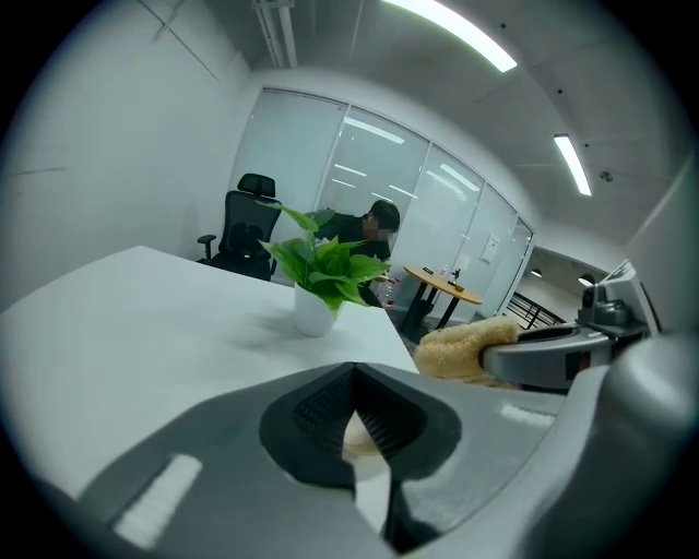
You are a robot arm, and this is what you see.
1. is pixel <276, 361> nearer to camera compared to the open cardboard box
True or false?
The camera can't see the open cardboard box from here.
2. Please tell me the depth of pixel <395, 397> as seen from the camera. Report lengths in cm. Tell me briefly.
6.4 cm from the camera.
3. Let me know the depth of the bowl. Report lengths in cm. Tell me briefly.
I can't see the bowl here.
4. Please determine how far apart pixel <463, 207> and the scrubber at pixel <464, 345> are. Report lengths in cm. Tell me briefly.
~261.2 cm
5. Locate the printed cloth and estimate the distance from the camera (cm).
The camera can't see the printed cloth from here.
